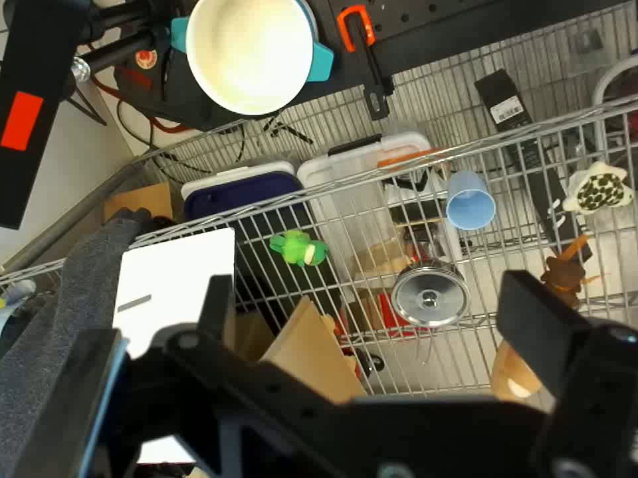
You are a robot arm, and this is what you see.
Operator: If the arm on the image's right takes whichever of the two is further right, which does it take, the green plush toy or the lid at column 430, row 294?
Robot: the lid
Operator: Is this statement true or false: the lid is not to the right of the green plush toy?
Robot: false
